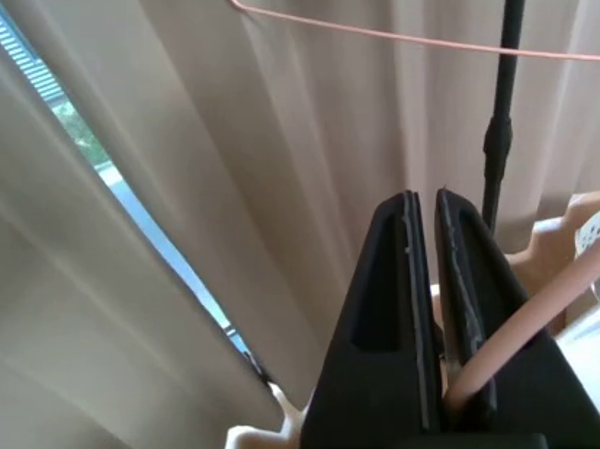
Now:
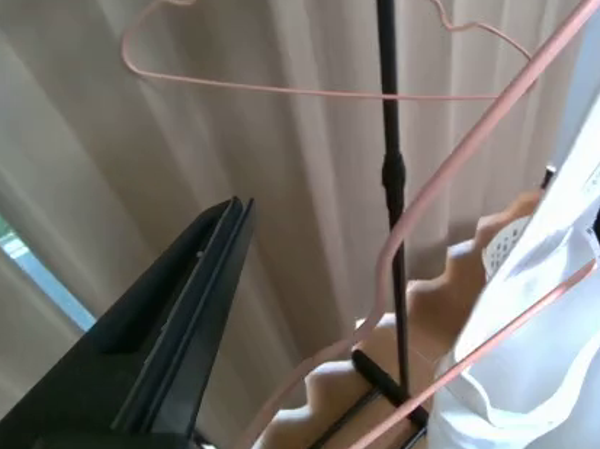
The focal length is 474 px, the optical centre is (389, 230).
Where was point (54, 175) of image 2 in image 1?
[152, 109]
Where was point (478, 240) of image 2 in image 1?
[568, 219]
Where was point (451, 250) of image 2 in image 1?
[537, 225]
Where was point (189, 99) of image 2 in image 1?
[289, 39]
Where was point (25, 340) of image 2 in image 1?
[117, 268]
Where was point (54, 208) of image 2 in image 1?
[150, 143]
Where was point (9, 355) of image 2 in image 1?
[103, 280]
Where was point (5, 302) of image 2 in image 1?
[101, 231]
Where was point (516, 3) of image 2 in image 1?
out of view
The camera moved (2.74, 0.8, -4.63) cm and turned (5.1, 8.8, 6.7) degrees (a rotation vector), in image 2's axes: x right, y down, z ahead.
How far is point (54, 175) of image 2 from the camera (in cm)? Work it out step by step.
In image 1: (152, 109)
Lens distortion: small
With the camera's turn undone = (152, 109) rotated by (-5.1, -8.8, -6.7) degrees = (46, 178)
Disparity in x = 46 - 54 = -8 px, too small to triangulate
Depth by eye ≈ 52.6 cm
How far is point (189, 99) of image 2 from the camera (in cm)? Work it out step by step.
In image 1: (289, 39)
Lens distortion: small
With the camera's turn undone = (289, 39) rotated by (-5.1, -8.8, -6.7) degrees = (194, 96)
Disparity in x = 194 - 189 = 5 px, too small to triangulate
Depth by eye ≈ 59.9 cm
